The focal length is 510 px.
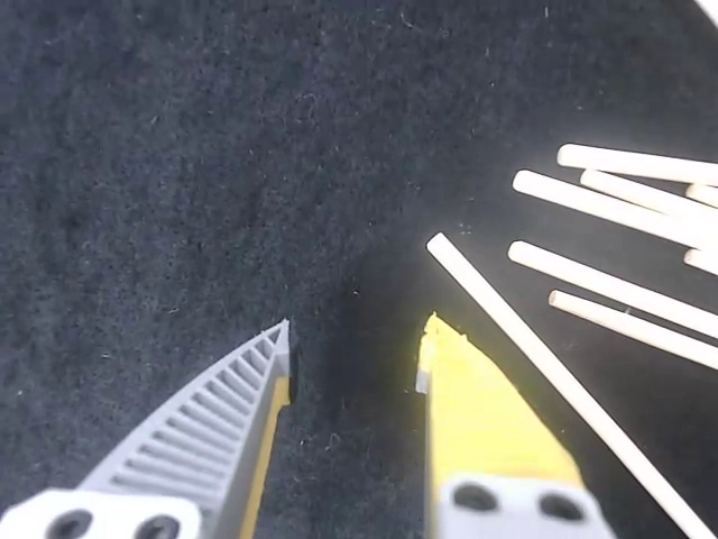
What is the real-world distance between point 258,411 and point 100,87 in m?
0.10

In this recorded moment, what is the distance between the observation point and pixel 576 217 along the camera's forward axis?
0.14 meters

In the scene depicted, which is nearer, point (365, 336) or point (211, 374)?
point (211, 374)

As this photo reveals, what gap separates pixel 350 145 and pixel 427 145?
21 millimetres

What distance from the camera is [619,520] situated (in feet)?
0.47

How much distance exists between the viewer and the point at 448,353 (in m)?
0.12

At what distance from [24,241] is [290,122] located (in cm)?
7.9

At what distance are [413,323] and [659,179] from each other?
0.08 meters

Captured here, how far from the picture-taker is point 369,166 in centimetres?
13.8

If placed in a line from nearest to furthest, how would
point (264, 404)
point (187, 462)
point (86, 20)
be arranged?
point (187, 462) < point (264, 404) < point (86, 20)

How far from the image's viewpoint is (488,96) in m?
0.14

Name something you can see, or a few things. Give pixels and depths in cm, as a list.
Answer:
- loose chopsticks (606, 209): 13.7 cm

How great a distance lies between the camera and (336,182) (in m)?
0.14

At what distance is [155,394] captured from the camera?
0.14 m

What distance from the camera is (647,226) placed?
0.14m

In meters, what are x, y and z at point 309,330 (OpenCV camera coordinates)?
(-0.010, 0.019, 0.140)

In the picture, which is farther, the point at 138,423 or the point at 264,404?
the point at 138,423

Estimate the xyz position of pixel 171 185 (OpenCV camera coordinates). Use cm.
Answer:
(-4.7, -2.1, 13.8)
